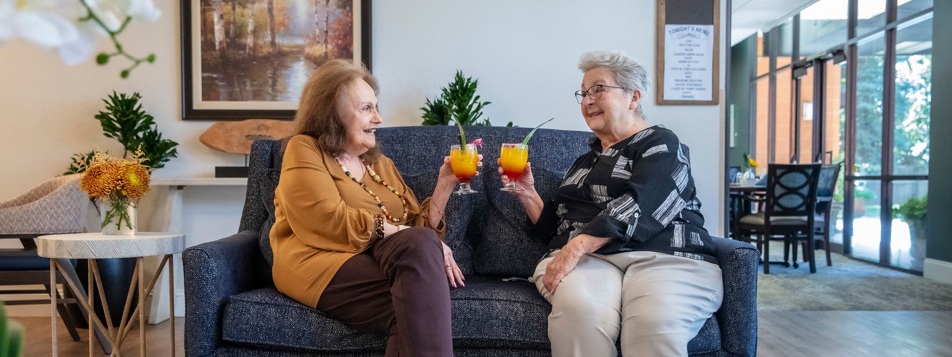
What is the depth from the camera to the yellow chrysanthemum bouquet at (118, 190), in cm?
222.1
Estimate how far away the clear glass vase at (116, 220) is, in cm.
225.0
